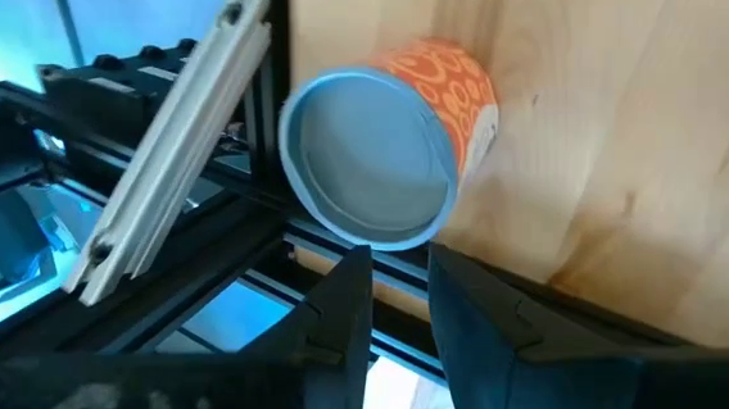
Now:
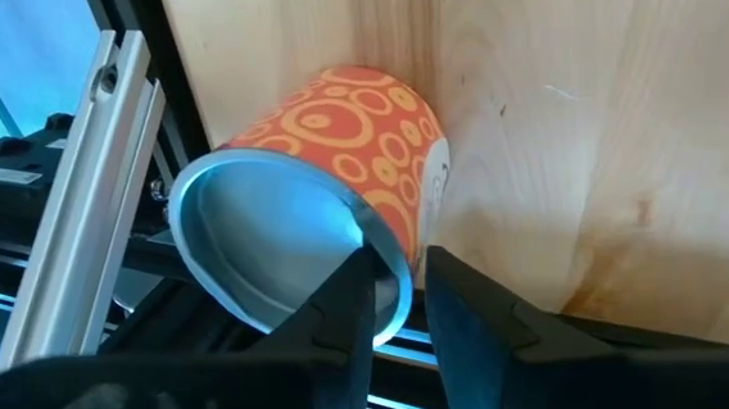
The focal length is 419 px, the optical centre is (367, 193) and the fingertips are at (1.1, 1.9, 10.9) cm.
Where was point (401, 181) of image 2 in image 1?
[460, 116]
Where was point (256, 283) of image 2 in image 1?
[326, 191]
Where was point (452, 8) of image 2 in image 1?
[514, 11]
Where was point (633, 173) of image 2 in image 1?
[626, 169]
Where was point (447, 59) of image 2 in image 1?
[502, 50]
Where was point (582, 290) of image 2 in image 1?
[567, 266]
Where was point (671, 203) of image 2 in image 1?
[652, 200]
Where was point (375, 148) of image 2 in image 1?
[446, 87]
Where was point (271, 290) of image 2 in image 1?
[337, 200]
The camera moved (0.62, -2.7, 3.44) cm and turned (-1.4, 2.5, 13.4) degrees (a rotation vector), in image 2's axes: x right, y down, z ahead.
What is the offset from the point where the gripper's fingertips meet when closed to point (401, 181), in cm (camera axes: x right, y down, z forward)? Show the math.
Same point in image 1: (460, 116)
Lens distortion: small
Corrected for the turn = (460, 116) rotated by (1.4, -2.5, -13.4) degrees = (420, 89)
Parallax in y = 89 − 181 = -92 px
Pixels from centre = 89 − 193 = -104 px
Depth = (focal length × move down − pixels from centre × move ahead) / parallax = (419 × (-2.7) − (-104) × 3.44) / (-92) = (-1131.3 − (-357.76)) / (-92) = -773.54 / (-92) = 8.4 cm
Right of the camera = (x − centre x) × depth / focal length = (401 − 367) × 8.4 / 419 = 0.7 cm
Down from the camera = (y − centre y) × depth / focal length = (181 − 193) × 8.4 / 419 = -0.2 cm
Offset = (right, down, depth) − fingertips = (0.7, -0.2, 8.4) − (1.1, 1.9, 10.9) = (-0.4, -2.1, -2.5) cm
If I closed now, would that point be between the fingertips? no
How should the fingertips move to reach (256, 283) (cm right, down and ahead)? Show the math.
Same point in image 1: (326, 191)
Lens distortion: small
Corrected for the turn = (326, 191) rotated by (1.4, -2.5, -13.4) degrees = (307, 193)
Parallax in y = 193 − 283 = -90 px
Pixels from centre = 193 − 193 = 0 px
Depth = (focal length × move down − pixels from centre × move ahead) / parallax = (419 × (-2.7) − 0 × 3.44) / (-90) = (-1131.3 − 0) / (-90) = -1131.3 / (-90) = 12.6 cm
Right of the camera = (x − centre x) × depth / focal length = (256 − 367) × 12.6 / 419 = -3.3 cm
Down from the camera = (y − centre y) × depth / focal length = (283 − 193) × 12.6 / 419 = 2.7 cm
Offset = (right, down, depth) − fingertips = (-3.3, 2.7, 12.6) − (1.1, 1.9, 10.9) = (-4.4, 0.8, 1.7) cm
If I closed now, would that point be between the fingertips? maybe
